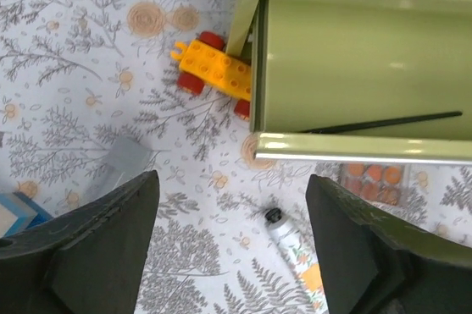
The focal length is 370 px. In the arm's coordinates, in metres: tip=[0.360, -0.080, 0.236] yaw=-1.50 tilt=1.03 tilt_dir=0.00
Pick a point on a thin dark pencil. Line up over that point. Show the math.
Thin dark pencil: at (392, 122)
Spot straight below the gripper: (209, 191)
Error right in the image ≈ 0.155 m
Error up in the image ≈ 0.058 m
Image right, in the arm's axes = (cos(yaw), sin(yaw)) = (cos(-1.50), sin(-1.50)) = (0.071, -0.997)
Image up, in the arm's axes = (-sin(yaw), cos(yaw)) = (0.997, 0.071)
Move = error right * image right + error up * image up = 0.155 * (0.071, -0.997) + 0.058 * (0.997, 0.071) = (0.069, -0.150) m
Goal = tip + move = (0.360, -0.080) + (0.069, -0.150) = (0.429, -0.230) m
Length of the move = sqrt(0.069^2 + (-0.150)^2) = 0.165 m
Lined up before moving (within 0.02 m)? 0.165 >= 0.02, so no
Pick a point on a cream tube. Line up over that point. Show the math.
Cream tube: at (298, 253)
Spot straight below the gripper: (209, 191)
Error right in the image ≈ 0.086 m
Error up in the image ≈ -0.060 m
Image right, in the arm's axes = (cos(yaw), sin(yaw)) = (cos(-1.50), sin(-1.50)) = (0.071, -0.997)
Image up, in the arm's axes = (-sin(yaw), cos(yaw)) = (0.997, 0.071)
Move = error right * image right + error up * image up = 0.086 * (0.071, -0.997) + (-0.060) * (0.997, 0.071) = (-0.054, -0.090) m
Goal = tip + move = (0.360, -0.080) + (-0.054, -0.090) = (0.306, -0.170) m
Length of the move = sqrt((-0.054)^2 + (-0.090)^2) = 0.105 m
Lined up before moving (within 0.02 m)? 0.105 >= 0.02, so no
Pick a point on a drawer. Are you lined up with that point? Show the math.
Drawer: at (355, 63)
Spot straight below the gripper: (209, 191)
Error right in the image ≈ 0.121 m
Error up in the image ≈ 0.109 m
Image right, in the arm's axes = (cos(yaw), sin(yaw)) = (cos(-1.50), sin(-1.50)) = (0.071, -0.997)
Image up, in the arm's axes = (-sin(yaw), cos(yaw)) = (0.997, 0.071)
Move = error right * image right + error up * image up = 0.121 * (0.071, -0.997) + 0.109 * (0.997, 0.071) = (0.117, -0.113) m
Goal = tip + move = (0.360, -0.080) + (0.117, -0.113) = (0.477, -0.193) m
Length of the move = sqrt(0.117^2 + (-0.113)^2) = 0.163 m
Lined up (within 0.02 m)? 0.163 >= 0.02, so no
